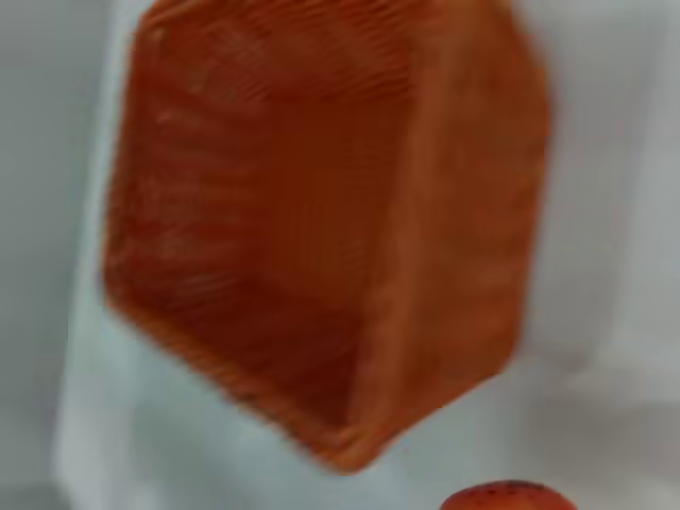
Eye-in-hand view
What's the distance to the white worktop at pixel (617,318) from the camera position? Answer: 23.8cm
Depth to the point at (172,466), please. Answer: 50.2cm
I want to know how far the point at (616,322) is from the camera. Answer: 23.8cm
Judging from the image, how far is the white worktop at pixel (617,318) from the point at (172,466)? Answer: 37.9cm
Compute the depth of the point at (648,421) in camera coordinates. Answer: 22.7cm
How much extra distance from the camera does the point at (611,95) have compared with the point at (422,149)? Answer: 5.5cm
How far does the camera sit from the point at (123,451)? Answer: 58.1cm
